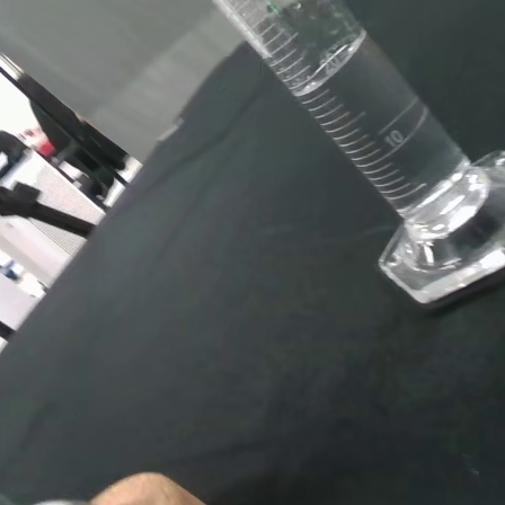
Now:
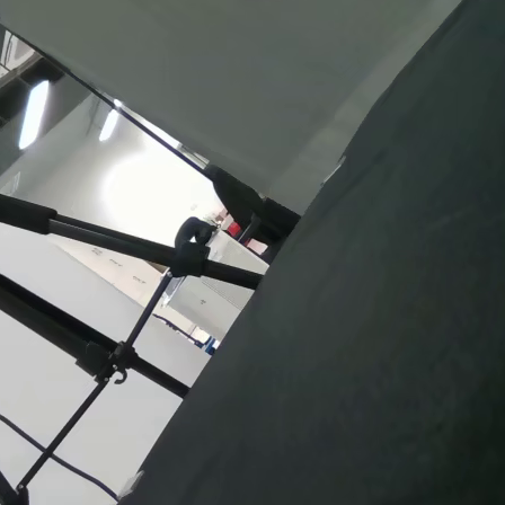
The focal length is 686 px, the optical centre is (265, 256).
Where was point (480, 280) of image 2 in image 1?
[295, 293]
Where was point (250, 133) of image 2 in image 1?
[77, 58]
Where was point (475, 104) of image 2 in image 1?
[303, 123]
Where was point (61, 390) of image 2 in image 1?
out of view
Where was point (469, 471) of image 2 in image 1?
[276, 435]
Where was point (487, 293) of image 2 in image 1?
[299, 305]
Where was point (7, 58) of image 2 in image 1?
out of view
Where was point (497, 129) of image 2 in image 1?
[318, 159]
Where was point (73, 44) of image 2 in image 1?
out of view
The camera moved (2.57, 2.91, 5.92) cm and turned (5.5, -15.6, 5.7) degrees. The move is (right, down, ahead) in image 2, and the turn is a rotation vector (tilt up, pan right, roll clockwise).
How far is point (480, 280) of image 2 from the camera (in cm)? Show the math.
Same point in image 1: (295, 293)
Lens distortion: small
With the camera's turn undone = (295, 293) rotated by (-5.5, 15.6, -5.7) degrees = (498, 350)
Disparity in y = 350 − 280 = 70 px
Pixels from centre = 350 − 256 = 94 px
Depth = (focal length × move down − pixels from centre × move ahead) ÷ disparity = (686 × 2.91 − 94 × 5.92) ÷ 70 = (1996.26 − 556.48) ÷ 70 = 1439.78 ÷ 70 = 20.6 cm
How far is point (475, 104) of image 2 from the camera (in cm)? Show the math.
Same point in image 1: (303, 123)
Lens distortion: small
With the camera's turn undone = (303, 123) rotated by (-5.5, 15.6, -5.7) degrees = (485, 173)
Disparity in y = 173 − 104 = 69 px
Pixels from centre = 173 − 256 = -83 px
Depth = (focal length × move down − pixels from centre × move ahead) ÷ disparity = (686 × 2.91 − (-83) × 5.92) ÷ 69 = (1996.26 − (-491.36)) ÷ 69 = 2487.62 ÷ 69 = 36.1 cm
